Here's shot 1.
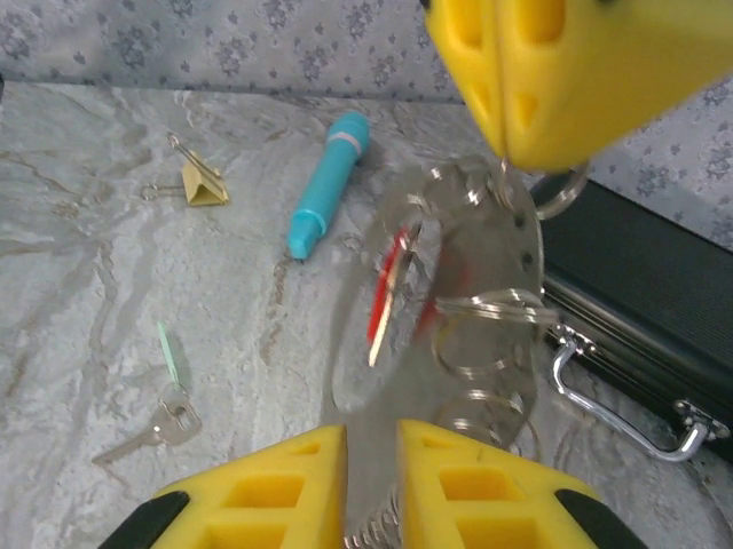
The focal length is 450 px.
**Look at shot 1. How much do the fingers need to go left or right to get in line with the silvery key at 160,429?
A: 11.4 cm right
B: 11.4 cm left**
B

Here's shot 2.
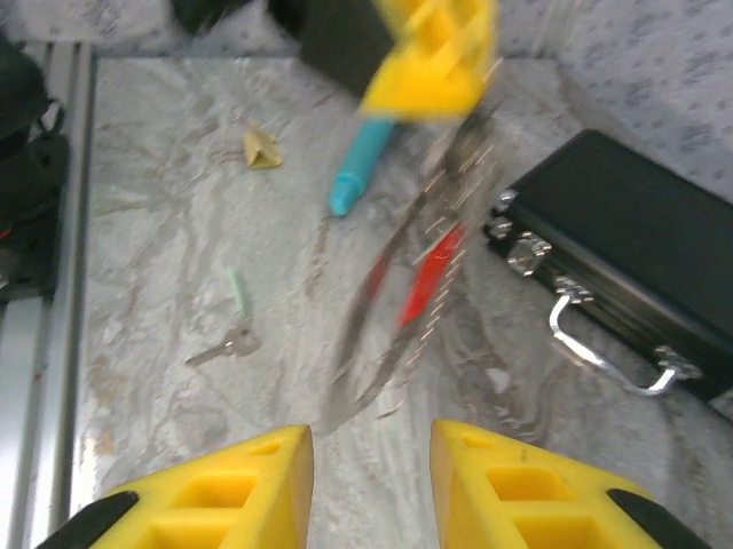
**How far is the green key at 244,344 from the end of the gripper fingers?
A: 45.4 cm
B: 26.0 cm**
B

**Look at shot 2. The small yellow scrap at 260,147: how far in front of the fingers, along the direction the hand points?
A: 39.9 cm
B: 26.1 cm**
A

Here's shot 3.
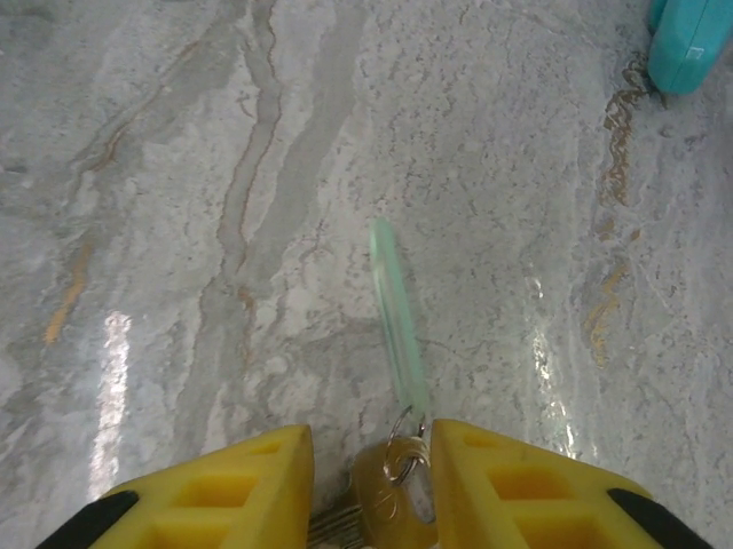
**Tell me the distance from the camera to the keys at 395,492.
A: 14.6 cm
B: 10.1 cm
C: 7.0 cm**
B

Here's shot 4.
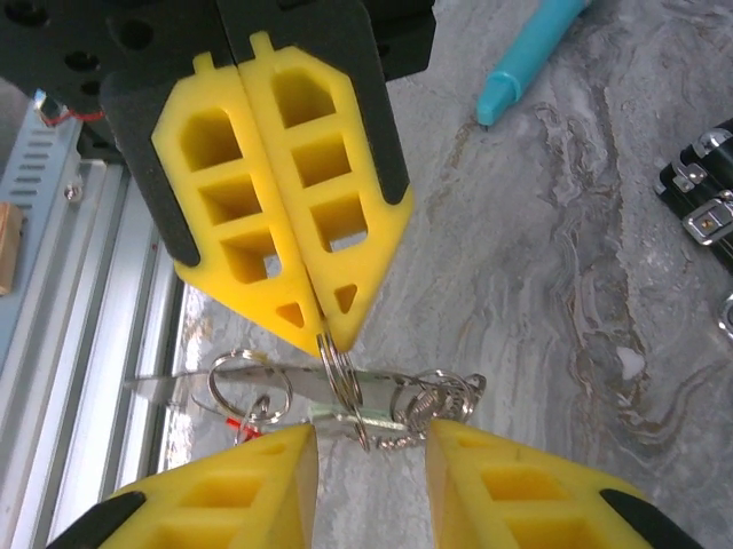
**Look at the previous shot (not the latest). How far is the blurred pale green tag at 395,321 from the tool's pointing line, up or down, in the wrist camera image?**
1.1 cm up

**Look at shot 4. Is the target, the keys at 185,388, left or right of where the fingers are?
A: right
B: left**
B

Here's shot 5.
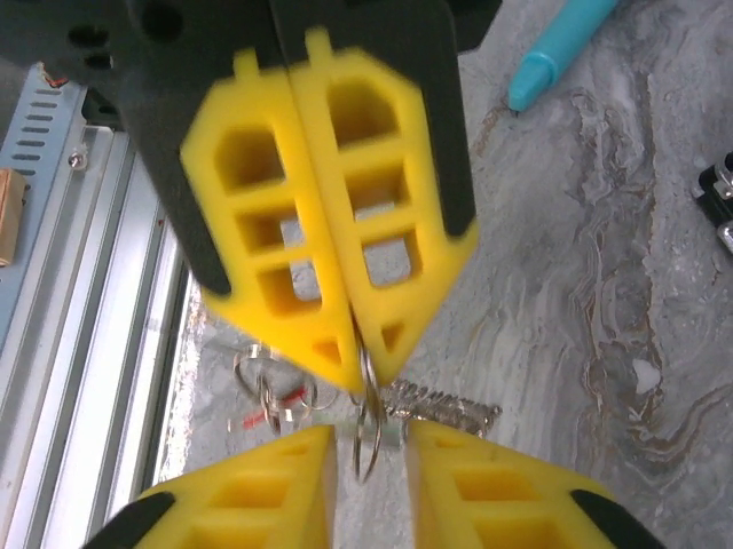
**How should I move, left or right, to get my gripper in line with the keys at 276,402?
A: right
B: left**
B

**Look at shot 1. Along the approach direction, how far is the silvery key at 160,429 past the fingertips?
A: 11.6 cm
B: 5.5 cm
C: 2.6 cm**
A

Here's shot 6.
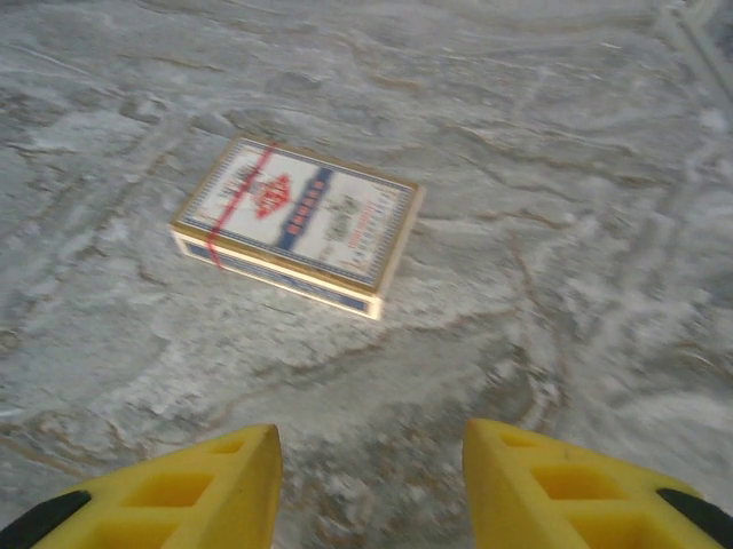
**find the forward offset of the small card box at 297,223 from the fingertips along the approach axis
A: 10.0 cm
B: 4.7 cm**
A

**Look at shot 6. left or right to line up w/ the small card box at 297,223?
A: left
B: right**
A

